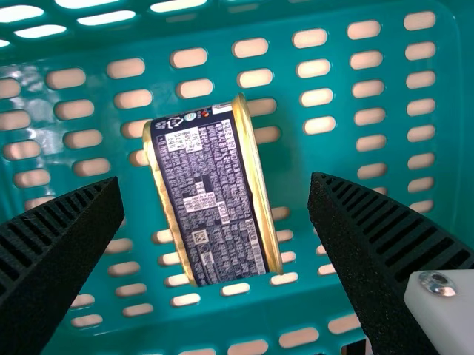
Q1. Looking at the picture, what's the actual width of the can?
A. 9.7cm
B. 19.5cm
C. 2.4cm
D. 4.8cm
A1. D

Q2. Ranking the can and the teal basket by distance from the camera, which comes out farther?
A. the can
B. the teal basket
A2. B

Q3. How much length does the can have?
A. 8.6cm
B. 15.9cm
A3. A

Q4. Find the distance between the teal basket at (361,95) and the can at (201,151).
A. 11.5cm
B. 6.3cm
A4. A

